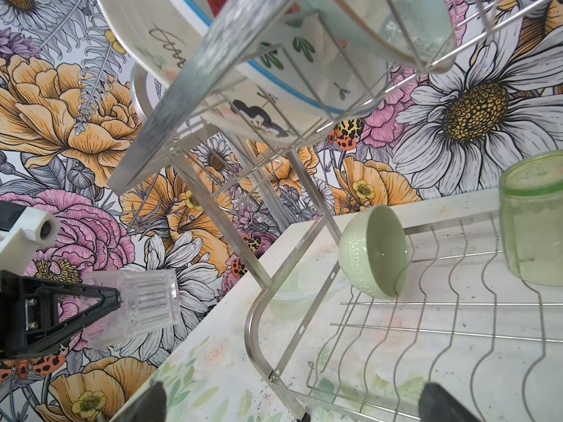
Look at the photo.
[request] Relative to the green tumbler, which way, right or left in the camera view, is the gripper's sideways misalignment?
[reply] left
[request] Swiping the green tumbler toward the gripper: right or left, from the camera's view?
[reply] left
